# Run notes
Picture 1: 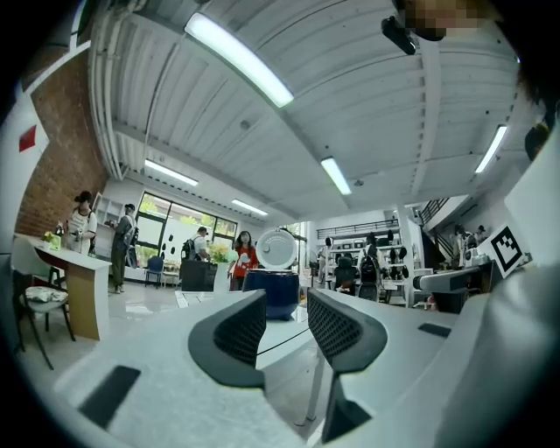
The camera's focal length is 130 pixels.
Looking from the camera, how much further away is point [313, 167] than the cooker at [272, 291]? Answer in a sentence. From the camera, point [313, 167] is more distant than the cooker at [272, 291] by 198 centimetres.
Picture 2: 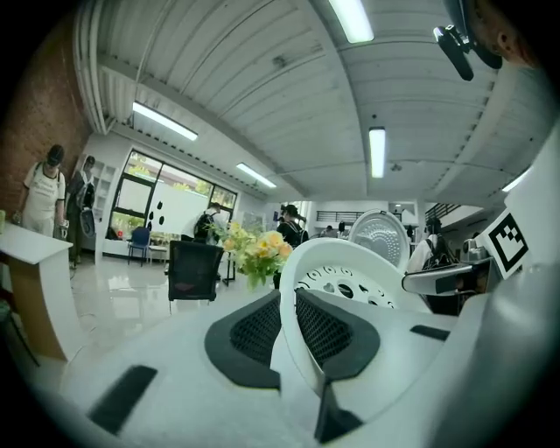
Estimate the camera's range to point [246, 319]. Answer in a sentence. The estimated depth of point [246, 319] from the camera is 7 centimetres.
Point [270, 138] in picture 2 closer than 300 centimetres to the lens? yes
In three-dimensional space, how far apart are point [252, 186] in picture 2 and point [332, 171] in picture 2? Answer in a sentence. The vector from point [252, 186] in picture 2 to point [332, 171] in picture 2 has a length of 289 centimetres.
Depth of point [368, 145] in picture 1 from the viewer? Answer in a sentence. The scene depth at point [368, 145] in picture 1 is 179 centimetres.
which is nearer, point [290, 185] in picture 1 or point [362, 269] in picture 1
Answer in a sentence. In the depth comparison of point [290, 185] in picture 1 and point [362, 269] in picture 1, the closer one is point [362, 269] in picture 1.
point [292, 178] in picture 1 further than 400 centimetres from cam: no
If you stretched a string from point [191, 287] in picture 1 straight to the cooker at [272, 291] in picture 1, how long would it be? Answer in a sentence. The direct distance between point [191, 287] in picture 1 and the cooker at [272, 291] in picture 1 works out to 155 centimetres.
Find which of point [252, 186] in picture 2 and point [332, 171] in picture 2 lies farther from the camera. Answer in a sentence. When point [252, 186] in picture 2 and point [332, 171] in picture 2 are compared by camera distance, the farther is point [252, 186] in picture 2.
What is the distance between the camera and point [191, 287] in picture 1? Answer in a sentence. The distance between the camera and point [191, 287] in picture 1 comes out to 140 centimetres.
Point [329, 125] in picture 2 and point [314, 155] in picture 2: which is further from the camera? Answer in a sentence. Comparing point [314, 155] in picture 2 and point [329, 125] in picture 2, the more distant object is point [314, 155] in picture 2.
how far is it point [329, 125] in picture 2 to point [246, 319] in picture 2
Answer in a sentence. Point [329, 125] in picture 2 and point [246, 319] in picture 2 sit about 230 centimetres from each other.
